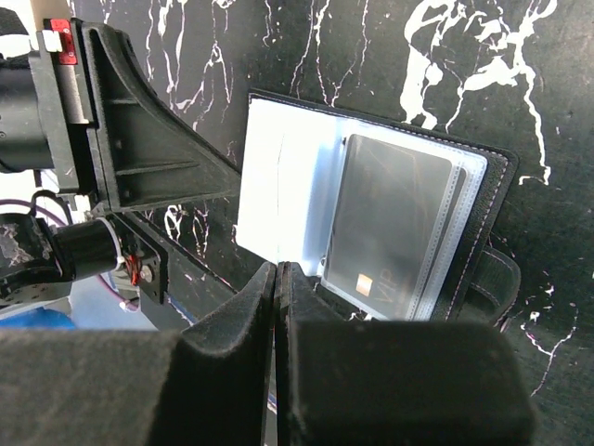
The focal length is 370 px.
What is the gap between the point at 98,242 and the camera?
0.39m

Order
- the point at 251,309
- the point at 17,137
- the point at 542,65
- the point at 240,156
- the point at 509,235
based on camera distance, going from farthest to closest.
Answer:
the point at 240,156 > the point at 17,137 > the point at 509,235 > the point at 542,65 > the point at 251,309

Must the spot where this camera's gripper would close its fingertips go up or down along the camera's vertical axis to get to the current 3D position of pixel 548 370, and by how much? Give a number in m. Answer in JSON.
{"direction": "down", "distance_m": 0.045}

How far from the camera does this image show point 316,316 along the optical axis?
0.09 m

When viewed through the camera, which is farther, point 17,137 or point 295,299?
point 17,137

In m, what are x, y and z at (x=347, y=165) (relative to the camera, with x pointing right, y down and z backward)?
(0.025, -0.031, -0.186)

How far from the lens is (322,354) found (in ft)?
0.11

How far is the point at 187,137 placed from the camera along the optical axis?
8.59 inches

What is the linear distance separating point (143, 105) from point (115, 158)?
0.110ft

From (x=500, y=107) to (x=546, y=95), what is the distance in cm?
1.5

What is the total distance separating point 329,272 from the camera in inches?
8.21

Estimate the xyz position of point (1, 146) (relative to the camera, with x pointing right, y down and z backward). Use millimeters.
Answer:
(-157, -42, -191)

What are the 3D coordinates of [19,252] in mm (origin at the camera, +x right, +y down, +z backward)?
(-255, 24, -331)

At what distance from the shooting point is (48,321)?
64.1 centimetres

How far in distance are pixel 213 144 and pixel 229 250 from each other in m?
0.08

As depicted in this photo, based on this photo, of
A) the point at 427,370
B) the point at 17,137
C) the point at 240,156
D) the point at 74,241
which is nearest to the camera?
the point at 427,370

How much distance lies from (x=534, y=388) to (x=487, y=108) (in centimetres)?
14.3

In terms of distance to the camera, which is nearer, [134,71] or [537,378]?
[537,378]

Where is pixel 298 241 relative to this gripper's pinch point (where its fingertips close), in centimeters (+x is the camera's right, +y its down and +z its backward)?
(0.9, -0.8, -6.7)

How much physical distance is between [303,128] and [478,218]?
0.325ft

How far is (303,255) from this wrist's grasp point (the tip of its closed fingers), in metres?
0.07

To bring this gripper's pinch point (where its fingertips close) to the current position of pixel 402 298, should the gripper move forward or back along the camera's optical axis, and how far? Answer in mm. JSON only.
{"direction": "forward", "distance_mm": 32}

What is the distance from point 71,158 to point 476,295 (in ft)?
0.70

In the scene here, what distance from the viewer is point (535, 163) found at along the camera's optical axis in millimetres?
140

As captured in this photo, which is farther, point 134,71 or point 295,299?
point 134,71

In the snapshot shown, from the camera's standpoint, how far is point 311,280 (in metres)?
0.23

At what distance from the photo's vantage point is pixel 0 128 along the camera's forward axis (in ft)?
0.61
